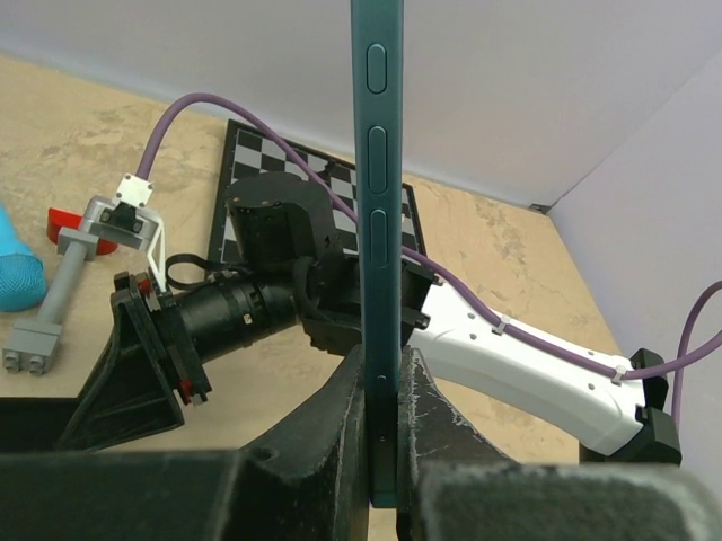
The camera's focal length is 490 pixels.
<question>Can you tell how far the grey brick bar seen at [46, 310] is from the camera?</question>
<answer>17.6 inches</answer>
<question>Report the point-to-point distance between the phone seen at [377, 203] and the point at [55, 264].</question>
<answer>19.9 inches</answer>
<question>Pick the nearer of the phone seen at [377, 203] and the point at [55, 264].</question>
<answer>the phone seen at [377, 203]</answer>
<question>What depth does the camera see the point at [631, 324] at?</question>
<answer>35.8 inches</answer>
<question>Judging from the image, how far is the point at [631, 324] from the grey brick bar seen at [46, 310]?</question>
<answer>36.8 inches</answer>
<question>Please determine whether the point at [75, 227] is closer to the camera than the point at [256, 327]. Answer yes or no.</question>
<answer>no</answer>
<question>Is the point at [275, 349] out past 40 inches from the camera? Answer yes or no.</question>
<answer>no</answer>
<question>Camera distance of the point at [37, 81]?</question>
<answer>24.8 inches</answer>
